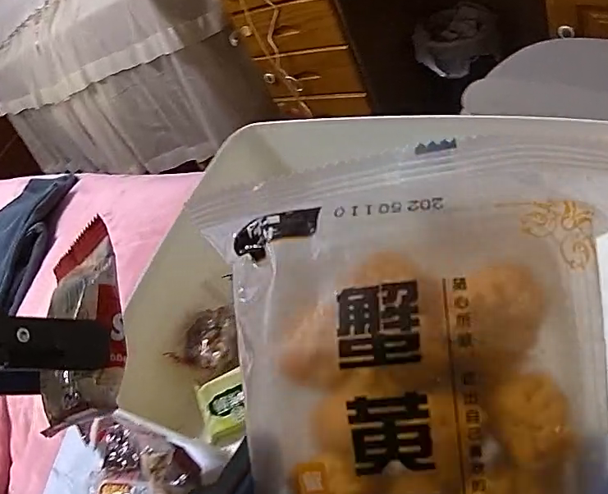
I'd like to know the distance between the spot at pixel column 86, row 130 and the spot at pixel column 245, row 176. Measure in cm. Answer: The distance is about 167.8 cm.
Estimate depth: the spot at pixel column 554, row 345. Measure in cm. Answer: Estimated at 8.6 cm.
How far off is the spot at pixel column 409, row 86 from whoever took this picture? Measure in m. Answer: Somewhere near 1.442 m.
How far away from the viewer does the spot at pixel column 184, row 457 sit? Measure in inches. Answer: The depth is 11.4 in.
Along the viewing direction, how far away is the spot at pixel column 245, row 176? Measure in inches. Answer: That's 16.5 in.
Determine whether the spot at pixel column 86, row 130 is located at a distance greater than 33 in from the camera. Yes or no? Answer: Yes.
